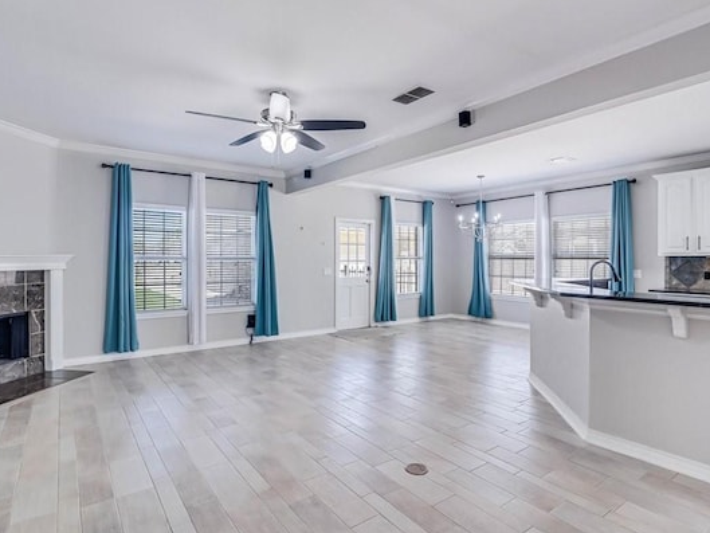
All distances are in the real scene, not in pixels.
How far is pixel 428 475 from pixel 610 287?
3040mm

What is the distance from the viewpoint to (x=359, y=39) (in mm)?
2858

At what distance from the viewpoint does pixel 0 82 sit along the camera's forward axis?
3.53 metres

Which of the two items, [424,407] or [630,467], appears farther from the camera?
[424,407]

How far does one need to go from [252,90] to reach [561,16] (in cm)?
245

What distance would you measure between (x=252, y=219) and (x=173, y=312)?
76.4 inches

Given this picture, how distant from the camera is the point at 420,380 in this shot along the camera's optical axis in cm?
478

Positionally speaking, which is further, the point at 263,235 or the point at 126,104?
the point at 263,235

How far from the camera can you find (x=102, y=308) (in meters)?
5.60

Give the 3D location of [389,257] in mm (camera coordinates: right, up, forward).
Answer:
(704, 192, 8477)

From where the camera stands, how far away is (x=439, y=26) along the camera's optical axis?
8.89 feet

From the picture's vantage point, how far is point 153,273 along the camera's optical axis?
6.08 m

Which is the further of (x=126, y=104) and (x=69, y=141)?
(x=69, y=141)

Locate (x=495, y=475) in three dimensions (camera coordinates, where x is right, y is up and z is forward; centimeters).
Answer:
(90, -135, 270)

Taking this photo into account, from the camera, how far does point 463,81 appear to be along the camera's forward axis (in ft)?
11.5

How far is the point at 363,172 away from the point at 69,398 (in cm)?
415

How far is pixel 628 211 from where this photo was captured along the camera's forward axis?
6685 millimetres

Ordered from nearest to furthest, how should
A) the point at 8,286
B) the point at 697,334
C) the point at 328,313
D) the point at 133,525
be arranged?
the point at 133,525 < the point at 697,334 < the point at 8,286 < the point at 328,313

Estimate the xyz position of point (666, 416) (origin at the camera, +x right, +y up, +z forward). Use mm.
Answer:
(2101, -1016, 2856)

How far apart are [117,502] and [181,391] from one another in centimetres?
206

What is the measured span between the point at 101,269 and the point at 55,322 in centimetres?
86

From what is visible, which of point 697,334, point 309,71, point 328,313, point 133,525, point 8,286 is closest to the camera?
point 133,525

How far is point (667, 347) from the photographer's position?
285 cm
